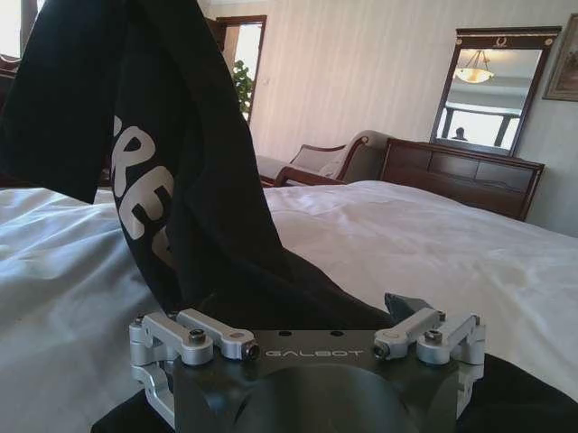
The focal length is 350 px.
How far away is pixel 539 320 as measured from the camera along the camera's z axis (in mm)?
435

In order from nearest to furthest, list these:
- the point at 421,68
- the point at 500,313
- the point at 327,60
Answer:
the point at 500,313 → the point at 421,68 → the point at 327,60

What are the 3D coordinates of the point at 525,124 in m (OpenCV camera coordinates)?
(1.943, -0.767, 2.835)

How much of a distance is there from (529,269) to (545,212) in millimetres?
2777

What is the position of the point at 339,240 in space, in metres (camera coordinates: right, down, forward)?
(0.089, 0.036, 0.582)

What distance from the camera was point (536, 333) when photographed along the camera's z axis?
0.41m

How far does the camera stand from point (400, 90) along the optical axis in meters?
3.45

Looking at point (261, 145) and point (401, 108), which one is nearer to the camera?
point (401, 108)

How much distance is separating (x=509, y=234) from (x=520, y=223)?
0.40 metres

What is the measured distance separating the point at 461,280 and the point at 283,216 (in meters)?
0.30

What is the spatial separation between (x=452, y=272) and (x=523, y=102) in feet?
9.83

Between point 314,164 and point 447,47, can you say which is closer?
point 447,47

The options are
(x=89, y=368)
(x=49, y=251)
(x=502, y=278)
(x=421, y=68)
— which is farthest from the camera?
(x=421, y=68)

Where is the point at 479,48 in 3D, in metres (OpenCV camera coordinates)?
(1.641, -1.444, 2.963)

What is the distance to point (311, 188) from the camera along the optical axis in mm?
1147

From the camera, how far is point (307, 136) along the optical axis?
163.25 inches

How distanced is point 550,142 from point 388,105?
1.41 metres

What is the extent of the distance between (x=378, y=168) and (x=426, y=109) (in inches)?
27.35

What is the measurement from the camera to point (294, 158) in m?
4.20

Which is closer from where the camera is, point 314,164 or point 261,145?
point 314,164

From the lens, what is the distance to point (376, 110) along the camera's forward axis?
361.5cm

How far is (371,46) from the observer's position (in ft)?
11.76

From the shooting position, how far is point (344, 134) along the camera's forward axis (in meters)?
3.85
